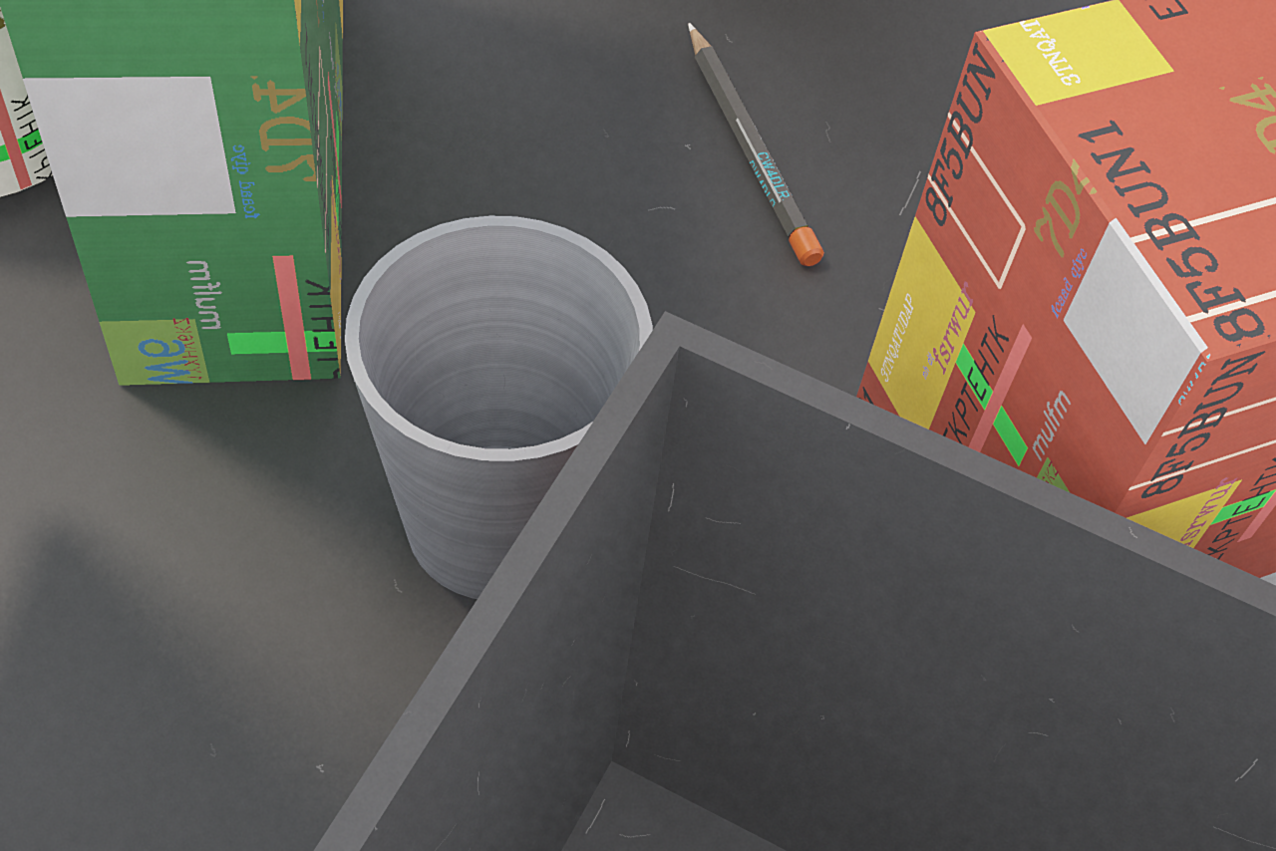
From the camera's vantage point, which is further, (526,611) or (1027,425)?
(1027,425)

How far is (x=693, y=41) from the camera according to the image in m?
0.538

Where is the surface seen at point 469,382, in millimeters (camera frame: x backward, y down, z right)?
(-424, -11, -43)

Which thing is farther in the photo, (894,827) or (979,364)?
(894,827)

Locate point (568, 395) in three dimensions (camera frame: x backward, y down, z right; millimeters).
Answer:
(-420, -8, -18)

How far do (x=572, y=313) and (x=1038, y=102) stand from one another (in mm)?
169

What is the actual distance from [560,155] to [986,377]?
0.823ft

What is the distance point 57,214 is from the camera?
1.584 ft

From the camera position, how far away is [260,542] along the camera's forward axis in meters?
0.427

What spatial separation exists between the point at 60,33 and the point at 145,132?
3.2 cm

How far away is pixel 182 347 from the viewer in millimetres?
439

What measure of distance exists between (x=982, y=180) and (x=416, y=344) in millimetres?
172

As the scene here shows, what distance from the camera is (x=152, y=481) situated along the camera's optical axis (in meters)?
0.435

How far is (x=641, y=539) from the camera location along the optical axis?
30.4cm

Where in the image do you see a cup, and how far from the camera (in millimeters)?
(486,377), 424 millimeters

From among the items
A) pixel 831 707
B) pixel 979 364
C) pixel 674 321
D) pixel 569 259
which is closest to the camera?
pixel 674 321

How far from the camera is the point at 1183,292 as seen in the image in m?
0.232

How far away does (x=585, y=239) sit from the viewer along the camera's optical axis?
0.386 metres
